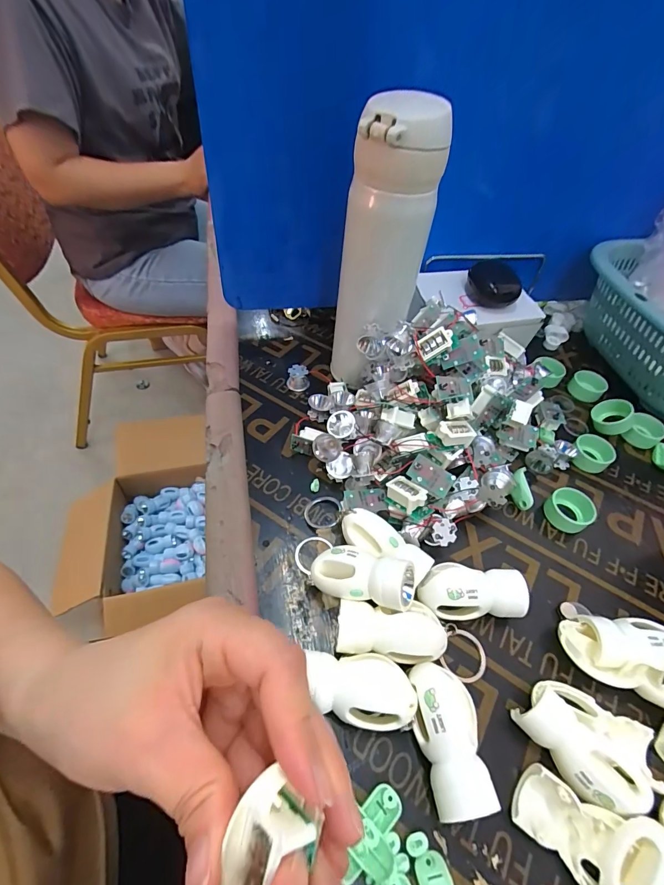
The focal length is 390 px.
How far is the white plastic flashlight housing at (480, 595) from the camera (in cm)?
25.8
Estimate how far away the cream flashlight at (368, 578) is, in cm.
24.4
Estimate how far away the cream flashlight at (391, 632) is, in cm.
23.8
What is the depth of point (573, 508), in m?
0.302
